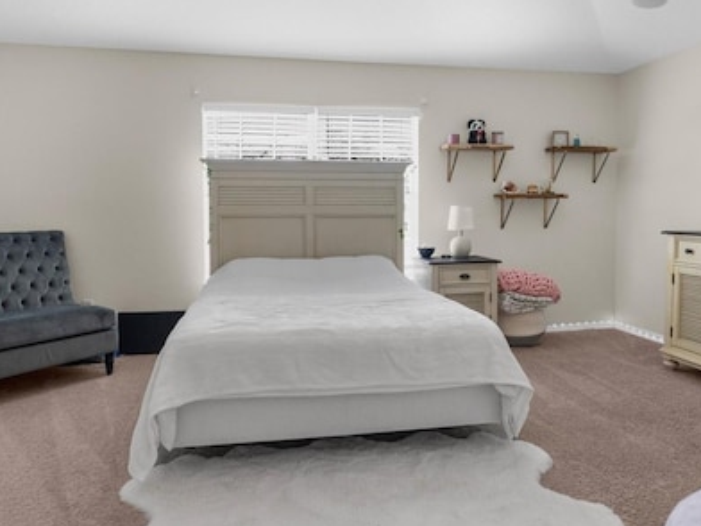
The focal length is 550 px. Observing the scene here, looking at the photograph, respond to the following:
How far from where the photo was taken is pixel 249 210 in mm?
4511

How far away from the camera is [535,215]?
5.32 metres

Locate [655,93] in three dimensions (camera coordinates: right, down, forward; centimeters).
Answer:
(277, -154, 486)

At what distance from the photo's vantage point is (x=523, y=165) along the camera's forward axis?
523 cm

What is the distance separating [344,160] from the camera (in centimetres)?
484

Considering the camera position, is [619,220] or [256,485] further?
[619,220]

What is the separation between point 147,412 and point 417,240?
10.5 ft

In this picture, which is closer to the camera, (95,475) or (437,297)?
(95,475)

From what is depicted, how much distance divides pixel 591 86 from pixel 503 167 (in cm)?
122

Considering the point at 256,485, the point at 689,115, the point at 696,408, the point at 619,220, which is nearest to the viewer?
the point at 256,485

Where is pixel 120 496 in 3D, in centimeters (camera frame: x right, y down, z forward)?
(-96, 96, 234)

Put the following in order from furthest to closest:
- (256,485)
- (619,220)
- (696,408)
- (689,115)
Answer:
(619,220) → (689,115) → (696,408) → (256,485)

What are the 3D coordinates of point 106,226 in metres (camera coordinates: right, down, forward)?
(-2.07, -0.32, 4.63)

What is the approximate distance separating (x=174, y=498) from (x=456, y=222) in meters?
3.26

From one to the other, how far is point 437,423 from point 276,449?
0.80 m

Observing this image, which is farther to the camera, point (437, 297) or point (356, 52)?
point (356, 52)

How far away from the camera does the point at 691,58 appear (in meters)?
4.46

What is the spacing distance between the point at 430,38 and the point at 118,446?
3.66 metres

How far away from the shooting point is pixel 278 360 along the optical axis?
249cm

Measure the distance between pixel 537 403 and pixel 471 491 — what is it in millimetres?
1258

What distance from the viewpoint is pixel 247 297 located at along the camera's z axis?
337 cm

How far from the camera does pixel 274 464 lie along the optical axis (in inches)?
102

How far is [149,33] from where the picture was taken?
4194 mm
